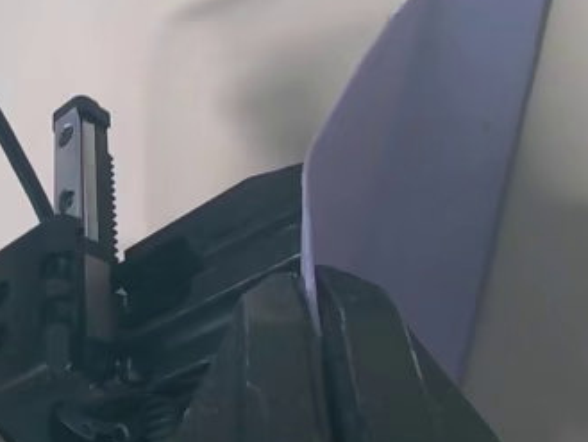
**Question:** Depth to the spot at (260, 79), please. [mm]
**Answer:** 223

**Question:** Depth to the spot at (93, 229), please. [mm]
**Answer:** 169

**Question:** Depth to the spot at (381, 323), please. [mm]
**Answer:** 77

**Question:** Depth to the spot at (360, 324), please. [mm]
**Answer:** 76

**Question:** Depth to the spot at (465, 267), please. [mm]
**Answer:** 137

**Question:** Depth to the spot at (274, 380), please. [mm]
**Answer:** 68

